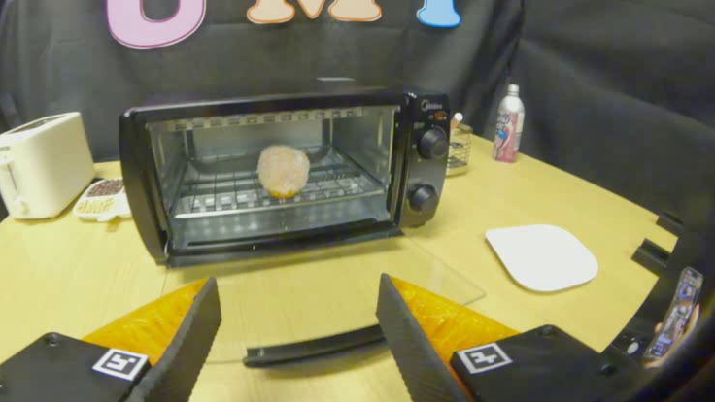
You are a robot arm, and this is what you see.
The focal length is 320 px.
What is the depth value of point (517, 167)?
About 64.5 cm from the camera.

What is the distance between the camera and point (431, 310)?
Looks like 11.9 cm.

Identify whichever of the small patterned dish located at (104, 197) and the black toaster oven located at (421, 147) lies farther from the camera.
The farther one is the small patterned dish.

distance from camera to the white plate located at (540, 256)?
Roughly 34.7 cm from the viewpoint.

